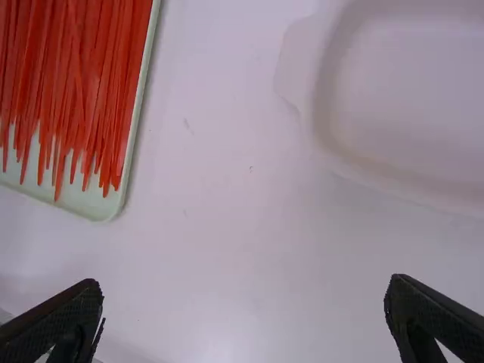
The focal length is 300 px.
[request] in gripper frame, up/down to the shallow plastic dish at (x=382, y=76)? Use a full sentence.
[reply] The gripper's vertical error to the shallow plastic dish at (x=382, y=76), expressed in its own frame, is 49 millimetres up.
[request] How far across, left or right, is the shallow plastic dish at (x=382, y=76) from the jaws? Use a full sentence.
[reply] The lateral offset of the shallow plastic dish at (x=382, y=76) from the gripper fingertips is 107 millimetres to the right.
[request] Work out how far the shallow plastic dish at (x=382, y=76) is from the camera's viewpoint. Use a full sentence.
[reply] The scene depth at the shallow plastic dish at (x=382, y=76) is 228 millimetres.
